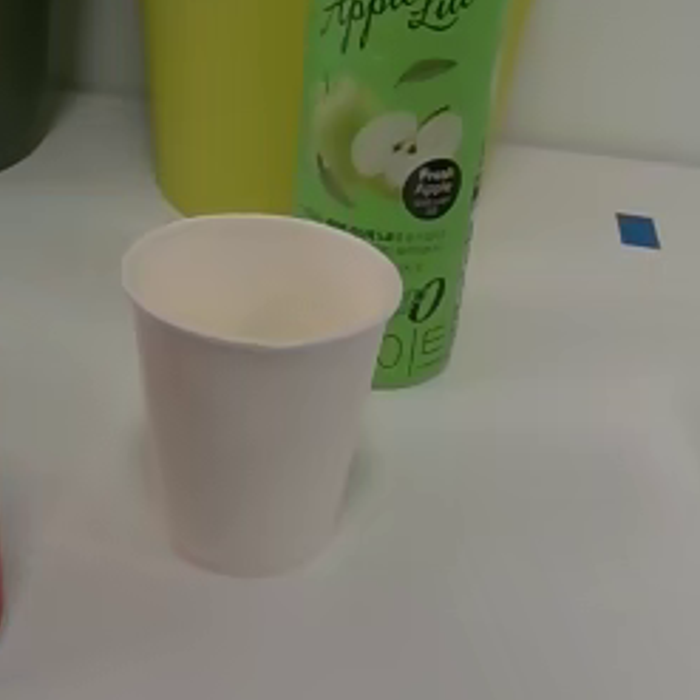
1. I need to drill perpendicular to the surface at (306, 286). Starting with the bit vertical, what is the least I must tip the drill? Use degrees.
74°
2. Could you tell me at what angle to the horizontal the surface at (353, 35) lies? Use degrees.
88°
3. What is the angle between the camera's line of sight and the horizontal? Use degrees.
31°
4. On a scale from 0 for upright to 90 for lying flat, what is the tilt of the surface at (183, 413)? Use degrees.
8°
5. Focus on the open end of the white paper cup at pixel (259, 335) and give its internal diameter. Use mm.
62 mm
